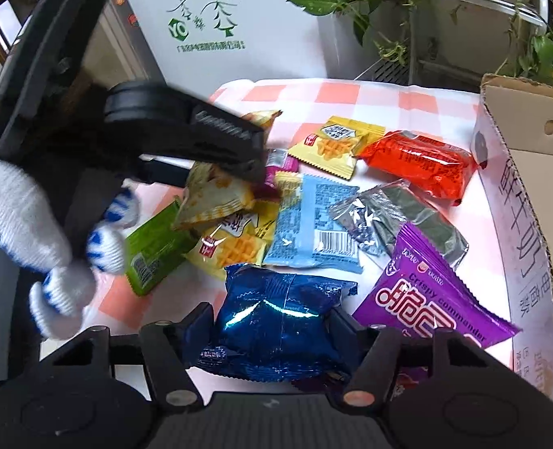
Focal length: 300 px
Depth comparison of the dark blue foil packet located at (279, 328) and the orange packet located at (421, 163): the farther is the orange packet.
Of the silver packet located at (397, 215) and the spot at (476, 340), the more distant from the viewpoint is the silver packet located at (397, 215).
Of the spot at (131, 18) and the yellow waffle packet located at (336, 147), the more remote from the camera is the spot at (131, 18).
Straight-line distance, the light blue packet located at (316, 223) to the purple packet located at (433, 292): 10.1 centimetres.
Relative to the camera, the purple packet located at (433, 292) sits at a depth of 13.9 centimetres.
The green packet located at (154, 248) has a depth from the camera of 24.6 centimetres.
The photo places the spot at (235, 129) at a depth of 13.8 centimetres.
Checking the spot at (333, 119) against the light blue packet located at (316, 223), the one with less depth is the light blue packet located at (316, 223).
